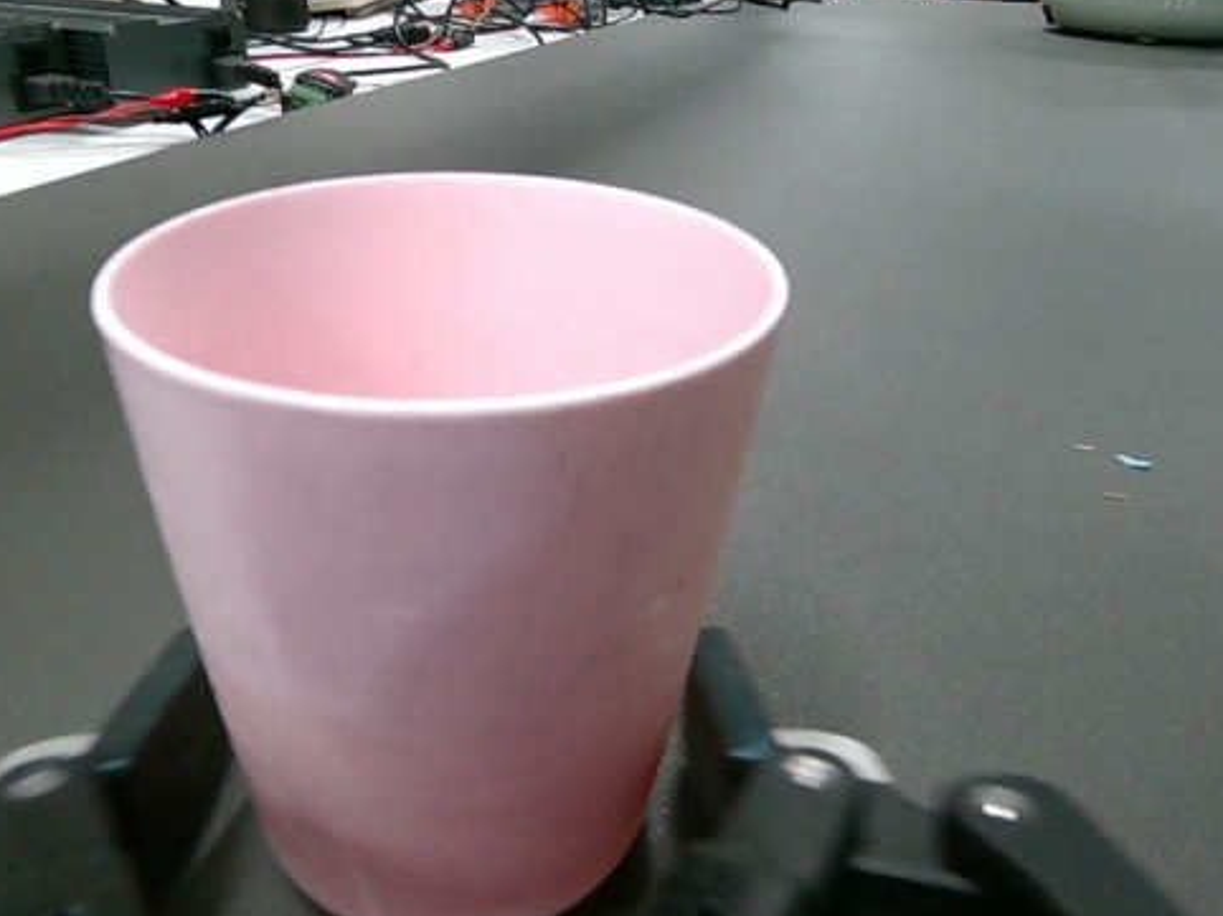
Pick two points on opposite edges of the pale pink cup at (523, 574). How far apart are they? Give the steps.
Real span: about 9.7 cm
Endpoints: (403, 177), (612, 866)
Apparent span = sqrt((612 - 403)^2 + (866 - 177)^2) = 720 px
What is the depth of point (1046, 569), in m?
0.20
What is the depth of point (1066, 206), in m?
0.44
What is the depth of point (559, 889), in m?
0.12
